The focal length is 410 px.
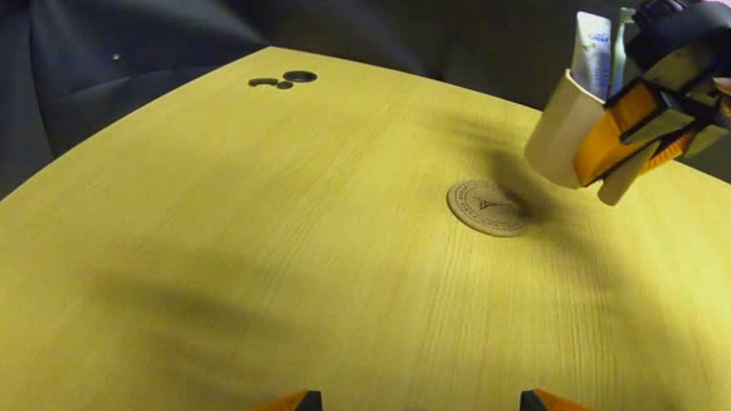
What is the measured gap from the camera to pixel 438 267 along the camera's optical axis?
12.34 inches

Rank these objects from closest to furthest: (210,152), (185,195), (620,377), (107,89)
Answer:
(620,377) < (185,195) < (210,152) < (107,89)

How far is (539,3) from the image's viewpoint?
503 millimetres

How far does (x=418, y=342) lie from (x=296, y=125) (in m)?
0.333

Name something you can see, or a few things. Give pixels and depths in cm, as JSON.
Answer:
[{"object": "coaster", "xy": [488, 208], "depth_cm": 38.7}, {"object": "cup", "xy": [560, 128], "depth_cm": 29.7}]

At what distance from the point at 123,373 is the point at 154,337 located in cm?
3.7

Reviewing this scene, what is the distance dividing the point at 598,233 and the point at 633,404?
8.59 inches

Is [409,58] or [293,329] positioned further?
[409,58]

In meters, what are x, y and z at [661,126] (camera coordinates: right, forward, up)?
(0.201, 0.219, 0.066)

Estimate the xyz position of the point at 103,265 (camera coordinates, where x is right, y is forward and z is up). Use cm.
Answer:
(-20.6, 26.3, -4.9)

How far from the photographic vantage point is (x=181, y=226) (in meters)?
0.312

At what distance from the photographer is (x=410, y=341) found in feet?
0.831

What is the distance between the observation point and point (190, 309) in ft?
0.819

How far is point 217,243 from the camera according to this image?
0.996ft

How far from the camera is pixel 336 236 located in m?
0.329

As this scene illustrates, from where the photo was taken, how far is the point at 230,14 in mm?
629

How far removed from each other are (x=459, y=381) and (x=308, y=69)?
0.589 meters

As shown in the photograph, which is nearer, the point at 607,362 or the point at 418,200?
the point at 607,362
